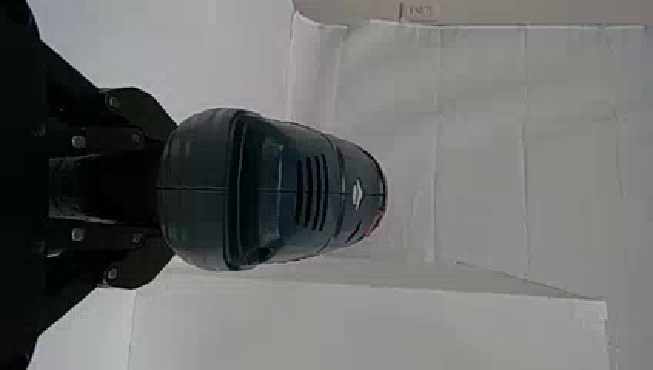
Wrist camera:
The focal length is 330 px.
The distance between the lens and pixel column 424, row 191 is 0.86 metres.
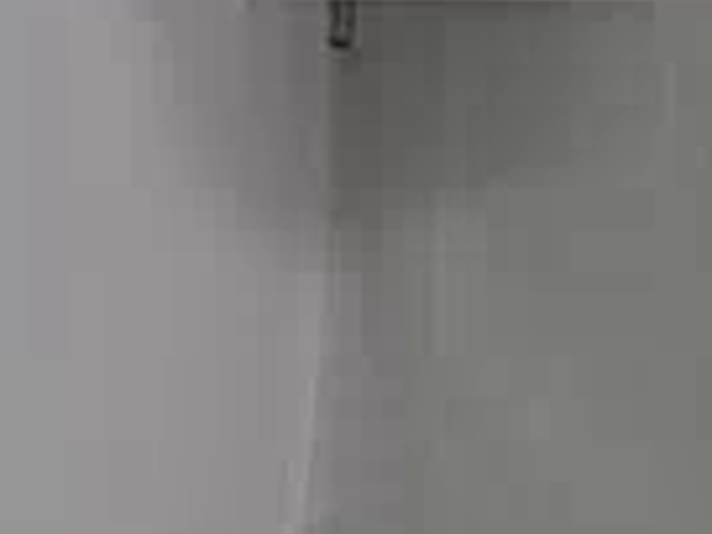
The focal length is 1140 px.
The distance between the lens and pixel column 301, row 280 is 1.05 metres.
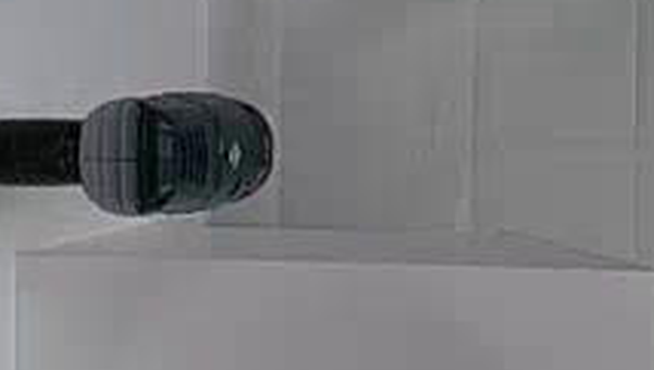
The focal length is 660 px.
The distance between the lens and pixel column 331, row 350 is 0.41 metres.
